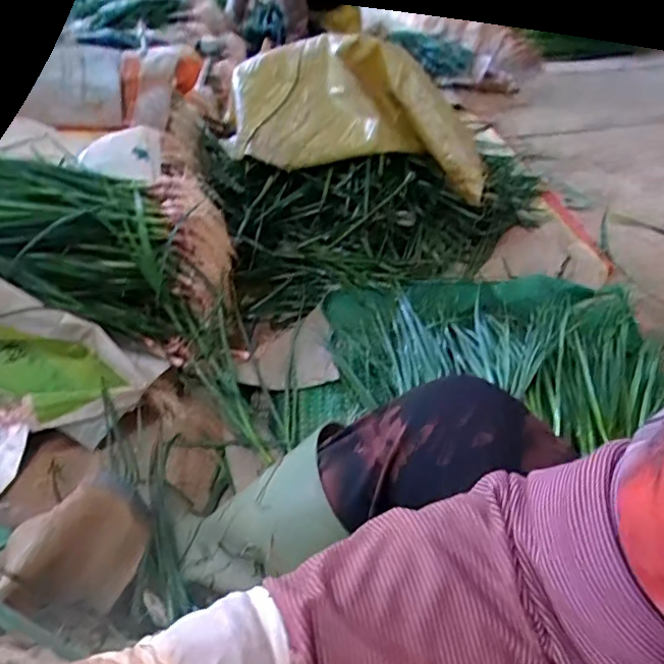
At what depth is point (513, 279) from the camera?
1.077m

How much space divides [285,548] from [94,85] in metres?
1.012

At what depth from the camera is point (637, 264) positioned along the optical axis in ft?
3.785

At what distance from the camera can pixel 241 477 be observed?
78.6 centimetres

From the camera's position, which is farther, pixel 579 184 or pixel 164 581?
pixel 579 184

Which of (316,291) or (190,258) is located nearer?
(190,258)

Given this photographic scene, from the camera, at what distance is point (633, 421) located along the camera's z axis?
894 mm

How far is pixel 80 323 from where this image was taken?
0.775m

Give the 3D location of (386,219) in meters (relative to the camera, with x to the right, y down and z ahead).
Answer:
(0.102, -0.211, 1.064)

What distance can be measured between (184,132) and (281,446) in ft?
2.361

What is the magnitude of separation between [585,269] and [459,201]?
0.888ft

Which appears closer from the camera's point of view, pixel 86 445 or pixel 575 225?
pixel 86 445

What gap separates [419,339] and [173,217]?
424 millimetres

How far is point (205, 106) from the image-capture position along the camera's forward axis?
1.291 m

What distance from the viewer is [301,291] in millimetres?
1074

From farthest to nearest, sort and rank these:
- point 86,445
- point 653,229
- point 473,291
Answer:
point 653,229, point 473,291, point 86,445

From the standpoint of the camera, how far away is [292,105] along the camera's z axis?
106.8 centimetres

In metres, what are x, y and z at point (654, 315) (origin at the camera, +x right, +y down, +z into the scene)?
(0.589, -0.031, 1.038)

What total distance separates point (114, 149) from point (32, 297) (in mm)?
399

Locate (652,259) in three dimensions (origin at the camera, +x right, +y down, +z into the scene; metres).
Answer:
(0.653, -0.149, 1.160)

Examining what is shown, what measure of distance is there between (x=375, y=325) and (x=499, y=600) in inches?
28.68

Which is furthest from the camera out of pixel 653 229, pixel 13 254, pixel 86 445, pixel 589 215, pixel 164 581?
pixel 589 215

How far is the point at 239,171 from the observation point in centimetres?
109.3
